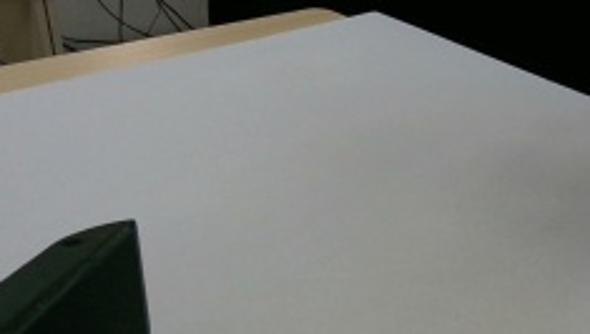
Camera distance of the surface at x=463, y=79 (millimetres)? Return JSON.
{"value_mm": 559}
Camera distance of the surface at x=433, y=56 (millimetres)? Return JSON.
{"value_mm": 608}
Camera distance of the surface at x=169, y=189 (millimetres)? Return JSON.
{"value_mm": 362}
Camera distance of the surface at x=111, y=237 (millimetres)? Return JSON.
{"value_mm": 81}
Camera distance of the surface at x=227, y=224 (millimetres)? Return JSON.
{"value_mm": 336}
